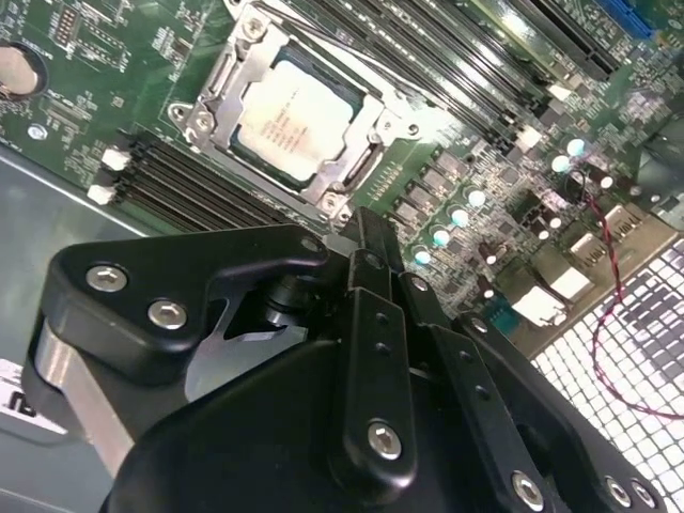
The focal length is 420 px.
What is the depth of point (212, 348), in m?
0.094
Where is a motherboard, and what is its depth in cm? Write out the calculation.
Location: (468, 120)
Opposite edges: (42, 165), (641, 165)
Apparent size = 641 − 42 = 599 px
Physical size ≈ 30.0 cm
Depth = focal length × physical size ÷ apparent size = 420 × 30.0 ÷ 599 = 21.0 cm
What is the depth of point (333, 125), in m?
0.192
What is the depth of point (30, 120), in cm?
20.0
